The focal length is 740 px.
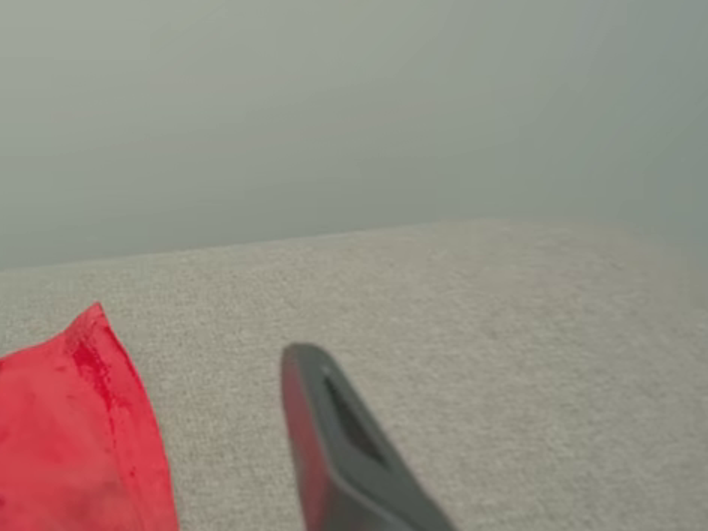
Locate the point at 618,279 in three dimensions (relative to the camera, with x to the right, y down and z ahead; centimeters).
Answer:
(12.3, 0.8, 40.1)

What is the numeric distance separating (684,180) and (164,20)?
20.73 inches

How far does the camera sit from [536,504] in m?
0.25

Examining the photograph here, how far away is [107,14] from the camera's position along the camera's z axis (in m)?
0.60

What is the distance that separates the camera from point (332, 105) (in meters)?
0.69

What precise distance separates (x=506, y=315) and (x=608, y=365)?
0.158 ft

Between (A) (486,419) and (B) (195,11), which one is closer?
(A) (486,419)

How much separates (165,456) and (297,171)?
49.3 cm

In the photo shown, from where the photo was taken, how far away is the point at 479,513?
0.25 metres

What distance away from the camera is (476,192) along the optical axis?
772 mm

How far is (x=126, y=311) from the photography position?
1.125 ft

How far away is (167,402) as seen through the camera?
278 millimetres

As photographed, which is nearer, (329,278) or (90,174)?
(329,278)

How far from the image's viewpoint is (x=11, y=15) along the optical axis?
22.53 inches

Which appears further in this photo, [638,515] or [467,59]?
[467,59]

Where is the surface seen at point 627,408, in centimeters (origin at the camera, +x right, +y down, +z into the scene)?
(9.8, 5.4, 30.4)

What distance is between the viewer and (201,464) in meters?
0.25

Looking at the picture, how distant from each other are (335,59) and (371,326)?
38.7 cm

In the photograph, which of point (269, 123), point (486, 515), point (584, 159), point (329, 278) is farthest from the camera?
point (584, 159)

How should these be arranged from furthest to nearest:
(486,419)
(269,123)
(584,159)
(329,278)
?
(584,159), (269,123), (329,278), (486,419)

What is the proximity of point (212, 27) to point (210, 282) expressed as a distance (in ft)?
1.08

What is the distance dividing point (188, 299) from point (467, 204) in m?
0.46

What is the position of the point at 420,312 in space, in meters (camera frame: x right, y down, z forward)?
(0.029, 0.022, 0.356)
